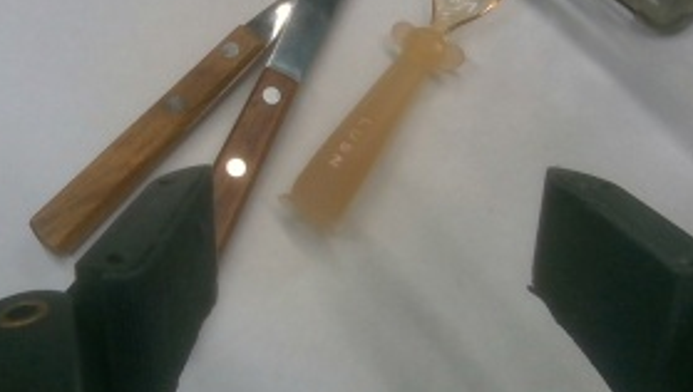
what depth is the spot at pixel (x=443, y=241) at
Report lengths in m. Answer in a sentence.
It's about 0.173 meters away.
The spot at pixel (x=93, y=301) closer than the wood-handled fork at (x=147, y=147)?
yes
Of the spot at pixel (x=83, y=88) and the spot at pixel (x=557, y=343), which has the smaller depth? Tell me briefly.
the spot at pixel (x=557, y=343)
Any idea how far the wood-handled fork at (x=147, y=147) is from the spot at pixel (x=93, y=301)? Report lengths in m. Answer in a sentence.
It comes to 0.118 meters.
